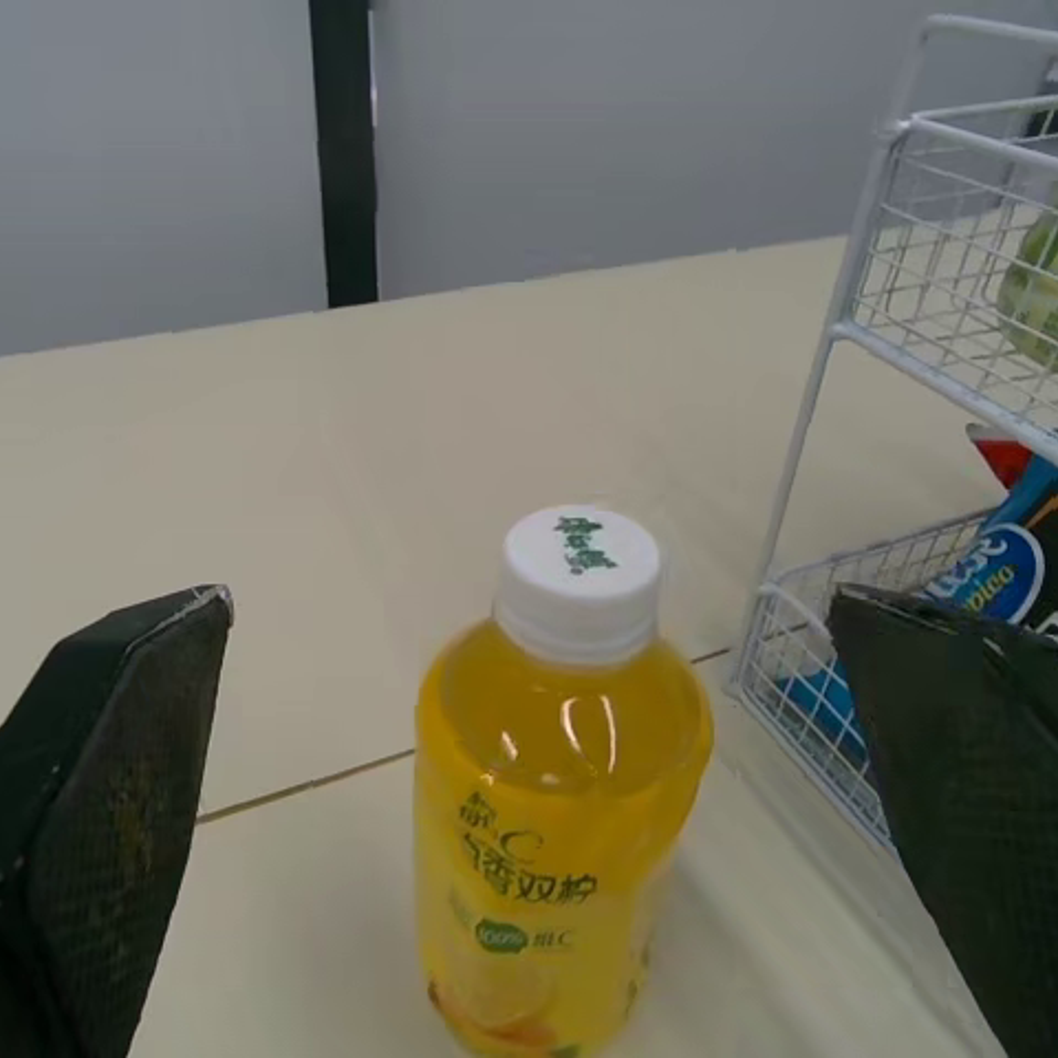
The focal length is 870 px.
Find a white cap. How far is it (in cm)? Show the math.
Pixel: (578, 583)
Edges: (567, 665), (593, 508)
Size in pixels = sqrt((593 - 567)^2 + (665 - 508)^2) = 159 px
Actual size: about 3.1 cm
Distance from the camera = focal length * actual size / size in pixels = 870 * 3.1 / 159 = 17.0 cm
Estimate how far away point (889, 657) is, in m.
0.090
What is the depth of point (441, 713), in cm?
17.4
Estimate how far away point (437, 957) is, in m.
0.216
